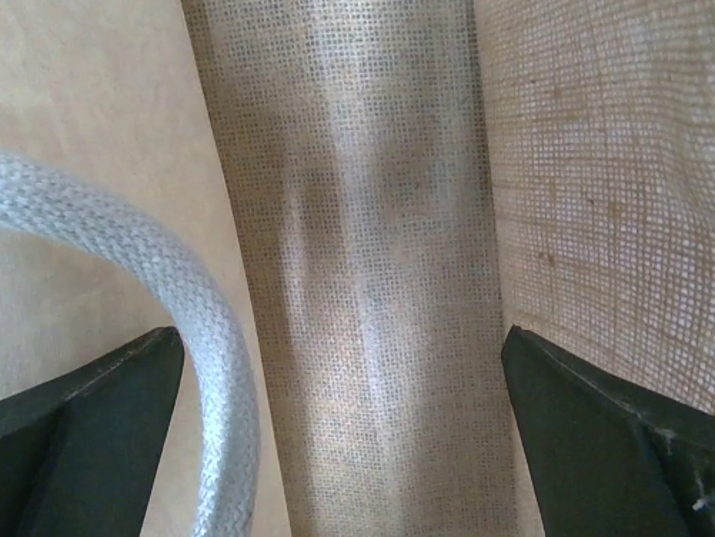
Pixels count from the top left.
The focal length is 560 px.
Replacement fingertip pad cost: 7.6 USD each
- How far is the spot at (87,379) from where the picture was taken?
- 4.1 inches
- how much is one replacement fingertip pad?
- One replacement fingertip pad costs 7.6 USD.
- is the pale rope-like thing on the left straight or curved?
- Curved
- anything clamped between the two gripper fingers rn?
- No, nothing clamped
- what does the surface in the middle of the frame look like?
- Beige-brown woven fabric
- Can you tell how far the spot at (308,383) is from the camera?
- 9.7 inches
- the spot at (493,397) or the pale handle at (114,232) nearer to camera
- the pale handle at (114,232)
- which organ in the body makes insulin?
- The pancreas
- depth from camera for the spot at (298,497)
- 10.3 inches
